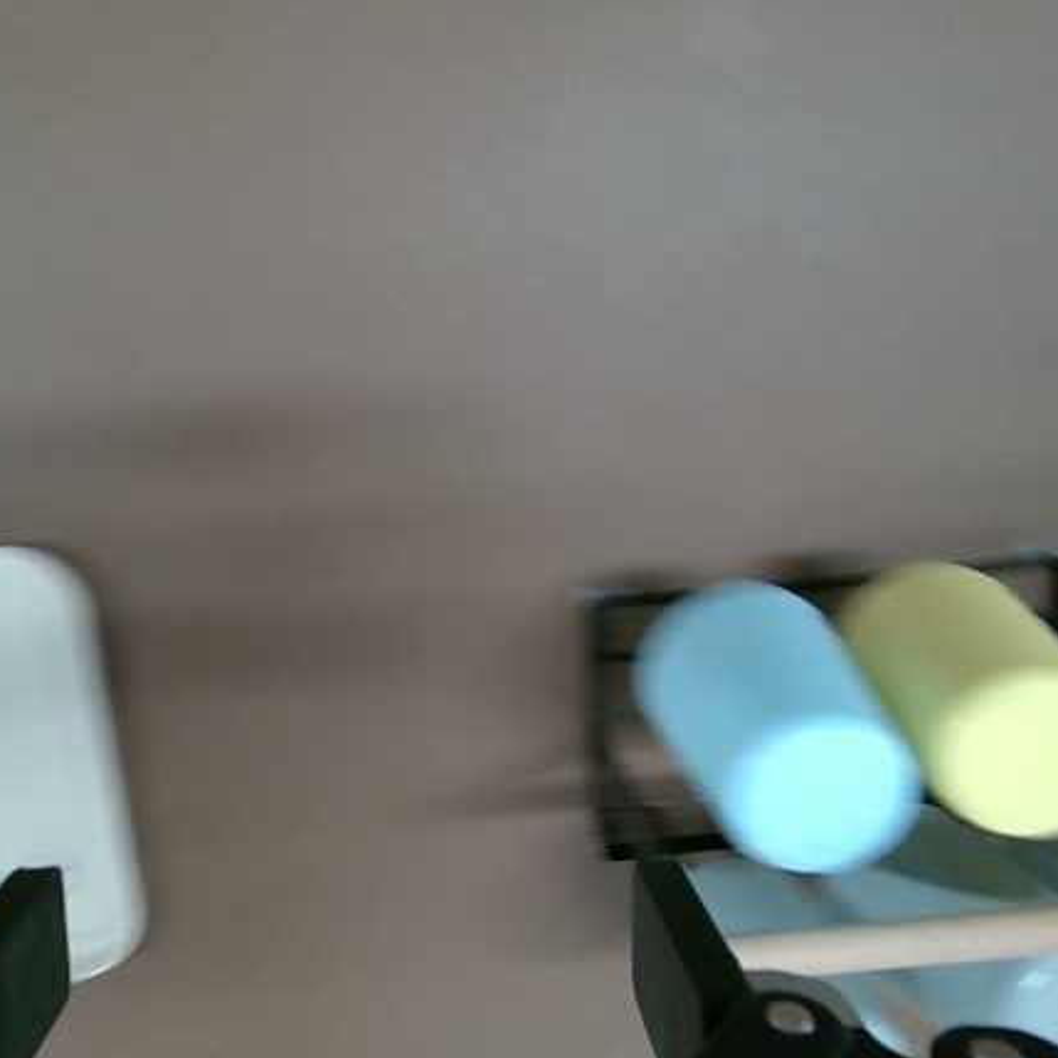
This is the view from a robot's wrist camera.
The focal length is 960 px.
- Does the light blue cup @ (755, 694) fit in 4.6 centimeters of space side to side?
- No.
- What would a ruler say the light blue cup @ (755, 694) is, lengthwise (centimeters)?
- That's around 12 centimeters.
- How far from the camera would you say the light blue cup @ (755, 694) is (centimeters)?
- It's about 32 centimeters away.
